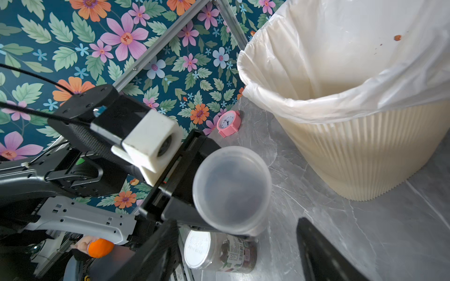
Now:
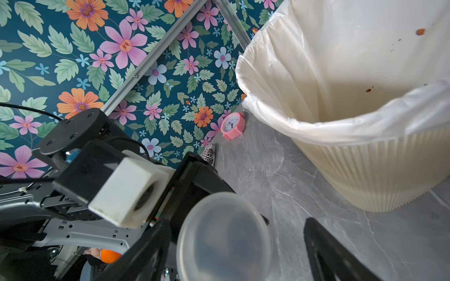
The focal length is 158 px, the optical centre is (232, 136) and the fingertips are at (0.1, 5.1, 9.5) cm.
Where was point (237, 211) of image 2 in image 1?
[244, 167]
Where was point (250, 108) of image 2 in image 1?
[250, 95]
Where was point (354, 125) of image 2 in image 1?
[338, 99]
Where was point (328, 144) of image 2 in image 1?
[318, 122]
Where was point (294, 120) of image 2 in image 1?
[291, 99]
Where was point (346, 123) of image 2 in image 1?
[332, 97]
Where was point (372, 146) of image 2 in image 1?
[354, 122]
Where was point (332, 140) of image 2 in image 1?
[321, 116]
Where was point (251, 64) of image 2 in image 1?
[251, 59]
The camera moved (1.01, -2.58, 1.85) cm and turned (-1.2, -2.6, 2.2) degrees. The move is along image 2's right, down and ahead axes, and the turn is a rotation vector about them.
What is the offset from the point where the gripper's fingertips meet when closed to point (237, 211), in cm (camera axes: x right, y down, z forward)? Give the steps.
Same point in image 1: (244, 167)
Lens distortion: small
With the camera's turn undone = (244, 167) rotated by (1.2, 2.6, -2.2) degrees = (252, 163)
Disparity in y = 163 - 211 = -48 px
Pixels from centre = 163 - 136 = 27 px
Depth = (focal length * move down - pixels from centre * move ahead) / disparity = (158 * (-2.58) - 27 * 1.85) / (-48) = (-407.64 - 49.95) / (-48) = -457.59 / (-48) = 9.5 cm
Right of the camera: about 0.3 cm
Down from the camera: about 4.2 cm
Offset = (right, down, depth) - fingertips = (0.3, 4.2, 9.5) - (0.1, 5.1, 9.5) = (0.2, -0.9, 0.0) cm
Is that point where the fingertips would close? yes
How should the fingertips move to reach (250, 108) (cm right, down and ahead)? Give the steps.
Same point in image 1: (250, 95)
Lens distortion: small
With the camera's turn undone = (250, 95) rotated by (1.2, 2.6, -2.2) degrees = (256, 90)
Disparity in y = 90 - 108 = -18 px
Pixels from centre = 90 - 136 = -46 px
Depth = (focal length * move down - pixels from centre * move ahead) / disparity = (158 * (-2.58) - (-46) * 1.85) / (-18) = (-407.64 - (-85.1)) / (-18) = -322.54 / (-18) = 17.9 cm
Right of the camera: about 2.1 cm
Down from the camera: about -3.0 cm
Offset = (right, down, depth) - fingertips = (2.1, -3.0, 17.9) - (0.1, 5.1, 9.5) = (2.0, -8.1, 8.4) cm
Is that point where the fingertips would close? no
